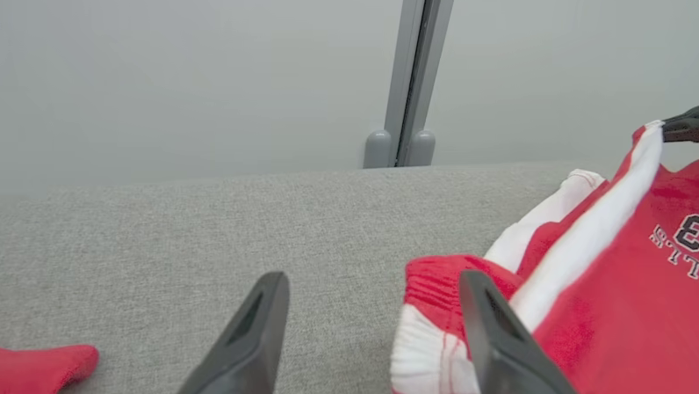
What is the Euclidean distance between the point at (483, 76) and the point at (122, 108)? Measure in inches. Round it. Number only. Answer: 19
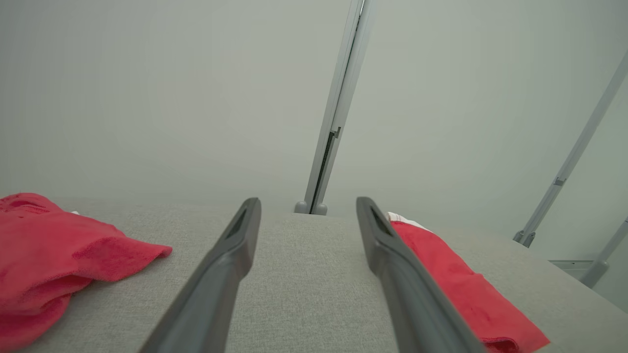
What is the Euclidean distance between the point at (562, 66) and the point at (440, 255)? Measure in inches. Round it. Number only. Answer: 37
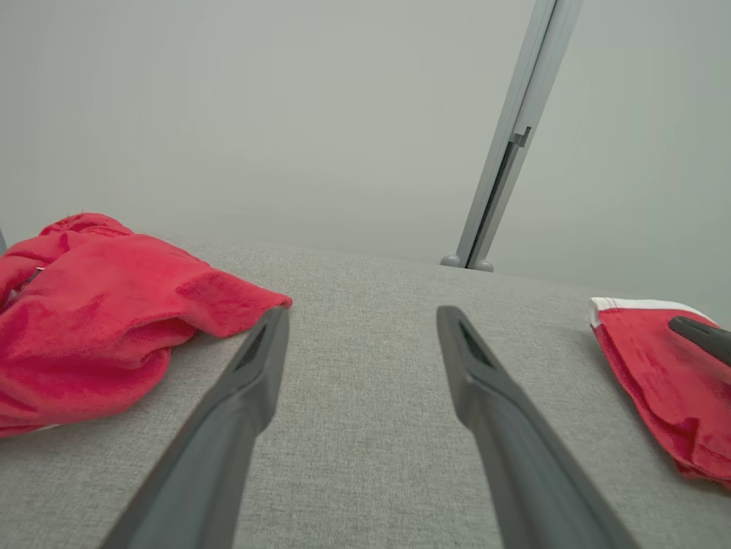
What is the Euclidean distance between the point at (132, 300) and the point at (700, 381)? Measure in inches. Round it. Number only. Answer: 14
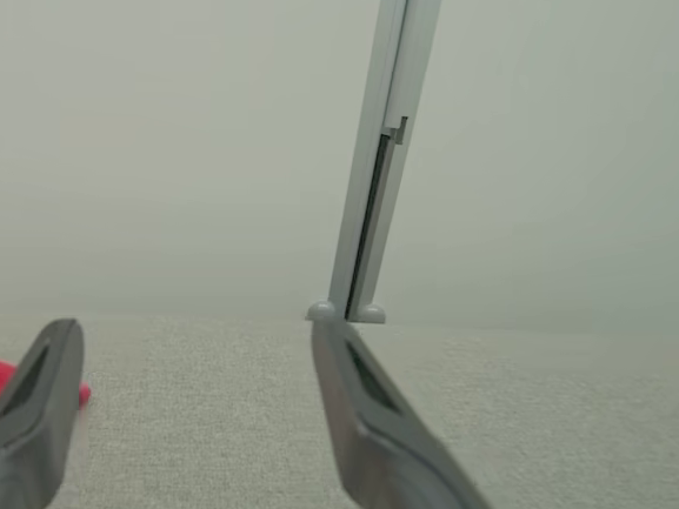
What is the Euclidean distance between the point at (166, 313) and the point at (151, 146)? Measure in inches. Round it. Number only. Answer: 9
